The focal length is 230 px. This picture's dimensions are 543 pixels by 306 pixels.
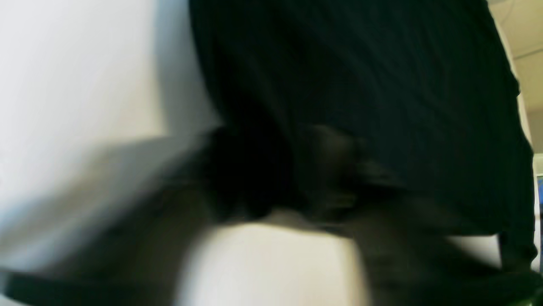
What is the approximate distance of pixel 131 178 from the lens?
0.271 feet

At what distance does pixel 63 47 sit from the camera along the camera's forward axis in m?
0.077

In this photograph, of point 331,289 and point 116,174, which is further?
point 331,289

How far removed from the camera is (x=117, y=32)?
86mm

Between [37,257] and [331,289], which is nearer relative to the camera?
[37,257]

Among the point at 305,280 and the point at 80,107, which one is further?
the point at 305,280

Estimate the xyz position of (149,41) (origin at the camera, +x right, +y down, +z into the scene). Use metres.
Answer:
(-0.051, -0.046, 0.091)

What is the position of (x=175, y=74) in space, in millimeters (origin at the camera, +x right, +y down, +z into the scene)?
(-42, -33, 95)

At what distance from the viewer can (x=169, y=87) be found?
9.3 cm

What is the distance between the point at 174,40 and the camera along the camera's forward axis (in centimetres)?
9.7

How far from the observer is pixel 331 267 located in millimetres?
127

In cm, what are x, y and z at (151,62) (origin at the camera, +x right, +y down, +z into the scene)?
(-4.9, -3.7, 9.1)

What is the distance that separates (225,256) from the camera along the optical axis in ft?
0.319

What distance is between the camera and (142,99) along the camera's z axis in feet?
0.287

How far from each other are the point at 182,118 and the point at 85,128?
0.105ft

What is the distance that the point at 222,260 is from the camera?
9.6 cm

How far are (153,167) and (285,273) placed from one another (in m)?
0.077

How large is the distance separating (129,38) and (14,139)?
0.050m

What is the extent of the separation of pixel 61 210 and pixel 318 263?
0.111m

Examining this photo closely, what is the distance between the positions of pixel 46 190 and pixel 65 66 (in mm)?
41
